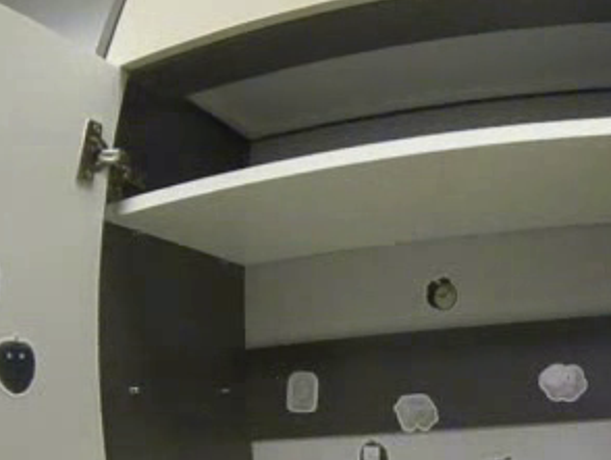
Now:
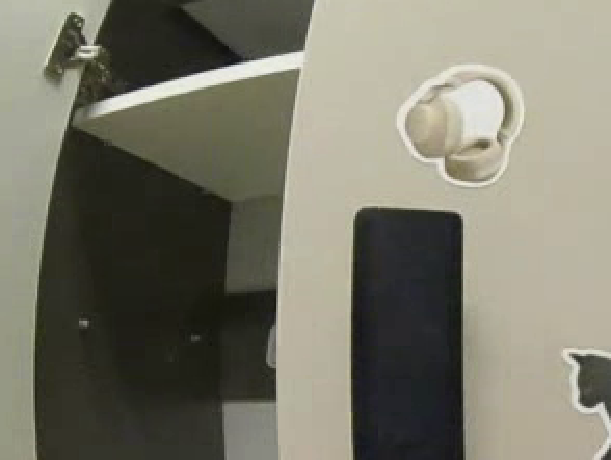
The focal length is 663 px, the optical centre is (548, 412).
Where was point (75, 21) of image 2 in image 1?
[95, 128]
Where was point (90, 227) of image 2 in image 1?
[129, 306]
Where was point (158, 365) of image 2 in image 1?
[192, 416]
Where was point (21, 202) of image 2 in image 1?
[76, 295]
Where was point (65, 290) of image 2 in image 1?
[118, 362]
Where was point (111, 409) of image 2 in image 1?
[163, 457]
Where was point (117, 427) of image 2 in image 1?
out of view
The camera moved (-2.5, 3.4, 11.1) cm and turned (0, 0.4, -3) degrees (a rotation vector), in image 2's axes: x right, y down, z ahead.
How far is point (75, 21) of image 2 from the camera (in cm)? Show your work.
Same point in image 1: (95, 128)
Lens distortion: too large to triangulate
Estimated depth ≈ 32.8 cm
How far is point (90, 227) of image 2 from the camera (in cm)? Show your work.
Same point in image 1: (129, 306)
Lens distortion: too large to triangulate
Estimated depth ≈ 42.5 cm
